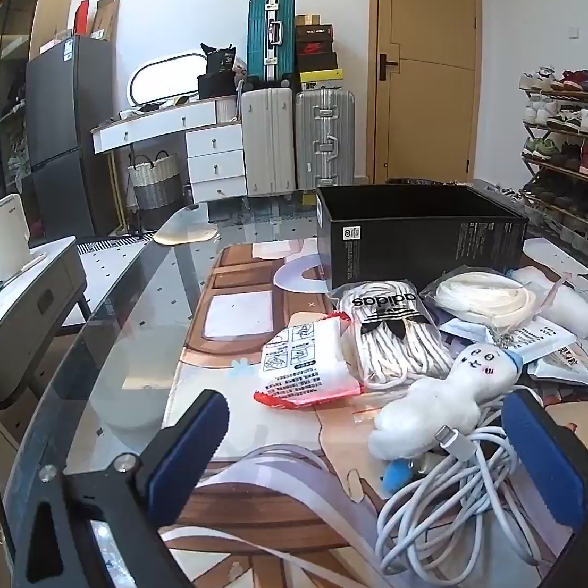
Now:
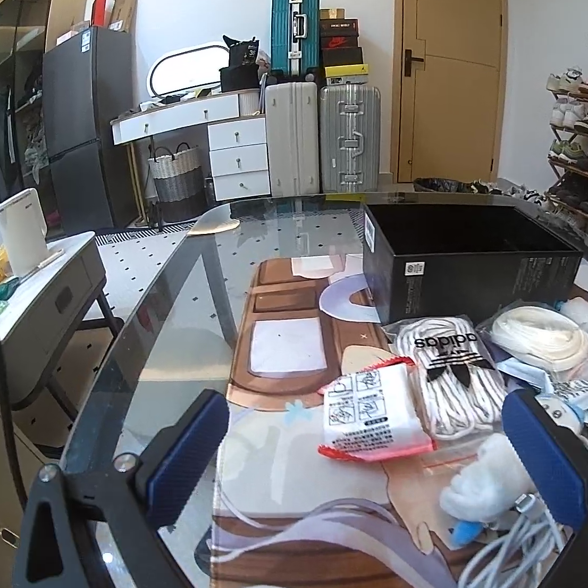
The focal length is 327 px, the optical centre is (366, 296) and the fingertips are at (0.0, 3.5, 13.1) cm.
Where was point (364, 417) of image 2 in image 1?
[295, 362]
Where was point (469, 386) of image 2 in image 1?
[404, 338]
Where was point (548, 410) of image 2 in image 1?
[480, 354]
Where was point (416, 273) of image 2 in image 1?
[353, 237]
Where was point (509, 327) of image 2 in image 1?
[451, 289]
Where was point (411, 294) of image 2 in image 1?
[351, 258]
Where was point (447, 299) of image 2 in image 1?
[389, 264]
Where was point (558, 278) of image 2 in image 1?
[504, 245]
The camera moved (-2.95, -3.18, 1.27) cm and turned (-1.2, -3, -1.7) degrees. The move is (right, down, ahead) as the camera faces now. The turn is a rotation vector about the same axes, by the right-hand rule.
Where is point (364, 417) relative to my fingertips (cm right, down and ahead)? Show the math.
Same point in image 1: (295, 362)
Lens distortion: small
Without the rotation = (295, 362) rotated by (1.2, 3, 1.7) degrees = (311, 352)
Parallax in y = 352 - 417 = -65 px
Pixels from centre = 352 - 296 = 56 px
Depth = (focal length · move down - pixels from centre · move ahead) / parallax = (327 · (-3.18) - 56 · 1.27) / (-65) = (-1039.86 - 71.12) / (-65) = -1110.98 / (-65) = 17.1 cm
Right of the camera ≈ -0.1 cm
Down from the camera ≈ 6.6 cm
Offset = (right, down, depth) - fingertips = (-0.1, 6.6, 17.1) - (0.0, 3.5, 13.1) = (-0.1, 3.1, 4.0) cm
Between the fingers? no
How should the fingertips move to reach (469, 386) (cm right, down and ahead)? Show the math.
Same point in image 1: (404, 338)
Lens distortion: too large to triangulate
Depth by eye ≈ 18.6 cm
Right of the camera ≈ 6.2 cm
Down from the camera ≈ 5.4 cm
Offset = (right, down, depth) - fingertips = (6.2, 5.4, 18.6) - (0.0, 3.5, 13.1) = (6.2, 1.9, 5.5) cm
Between the fingers? no
